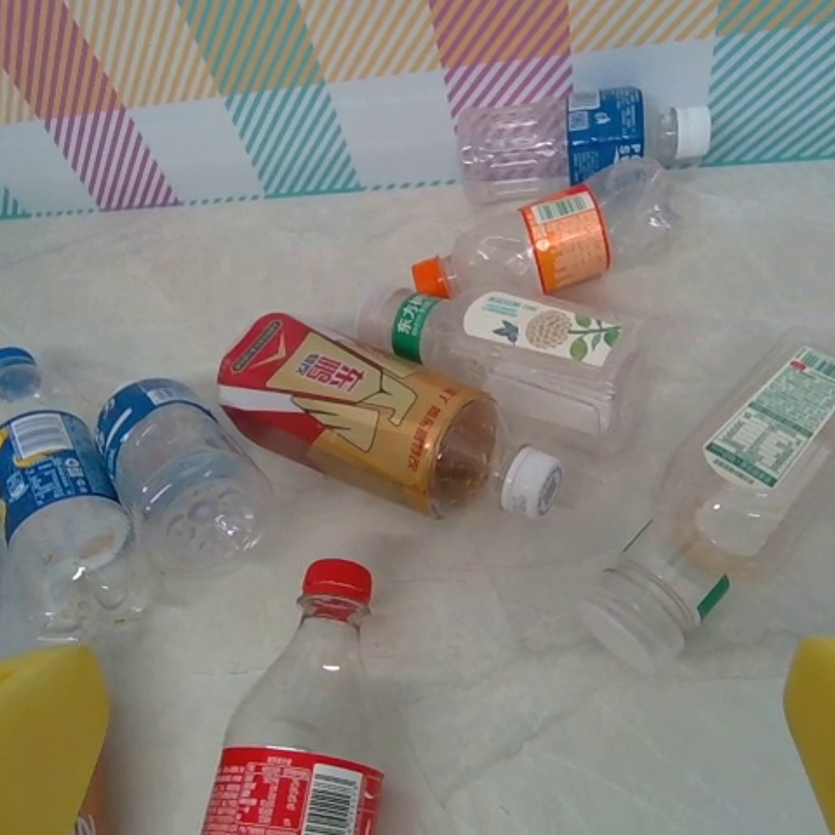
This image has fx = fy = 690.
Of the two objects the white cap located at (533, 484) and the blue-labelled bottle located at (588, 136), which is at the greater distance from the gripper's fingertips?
blue-labelled bottle
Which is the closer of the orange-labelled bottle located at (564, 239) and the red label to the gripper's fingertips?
red label
